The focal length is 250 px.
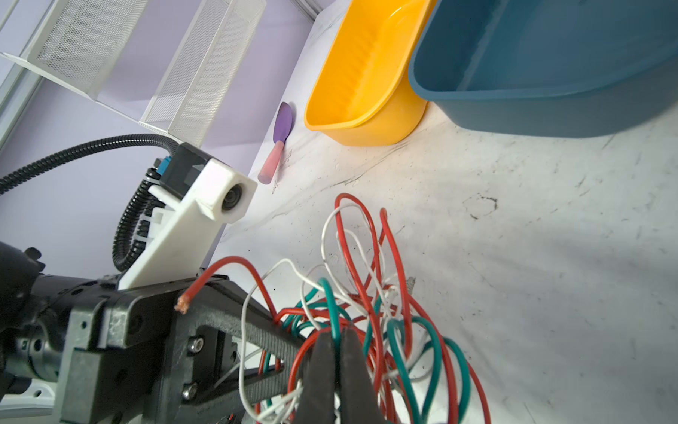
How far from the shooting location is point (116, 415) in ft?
0.39

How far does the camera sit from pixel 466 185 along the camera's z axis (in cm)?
21.3

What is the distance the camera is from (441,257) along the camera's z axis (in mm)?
209

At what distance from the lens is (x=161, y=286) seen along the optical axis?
5.47 inches

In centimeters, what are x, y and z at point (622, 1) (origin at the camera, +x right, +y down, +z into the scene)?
(19.8, -13.8, 17.3)

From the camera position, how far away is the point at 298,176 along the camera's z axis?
0.43m

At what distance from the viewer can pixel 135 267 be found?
0.439ft

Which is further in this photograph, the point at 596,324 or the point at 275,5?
the point at 275,5

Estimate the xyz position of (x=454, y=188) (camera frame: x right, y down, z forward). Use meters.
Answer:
(0.100, -0.020, 0.220)

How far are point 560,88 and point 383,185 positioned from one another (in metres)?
0.17

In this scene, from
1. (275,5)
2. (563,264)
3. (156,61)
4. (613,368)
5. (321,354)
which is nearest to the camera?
(321,354)

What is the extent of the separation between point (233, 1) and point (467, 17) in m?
0.42

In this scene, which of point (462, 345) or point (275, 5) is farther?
point (275, 5)

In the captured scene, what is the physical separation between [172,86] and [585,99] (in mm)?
645

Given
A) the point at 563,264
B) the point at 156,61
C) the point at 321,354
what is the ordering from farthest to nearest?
1. the point at 156,61
2. the point at 563,264
3. the point at 321,354

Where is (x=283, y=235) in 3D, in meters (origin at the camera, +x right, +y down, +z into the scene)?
(-0.087, 0.034, 0.397)

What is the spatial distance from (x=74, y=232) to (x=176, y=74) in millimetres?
356

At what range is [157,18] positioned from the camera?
492 millimetres

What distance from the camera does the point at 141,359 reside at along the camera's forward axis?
123mm

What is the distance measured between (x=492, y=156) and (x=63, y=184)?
2.275 feet

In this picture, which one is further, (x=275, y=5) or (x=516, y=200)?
(x=275, y=5)

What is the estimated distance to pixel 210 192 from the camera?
0.471 ft

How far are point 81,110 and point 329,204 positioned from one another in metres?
0.51
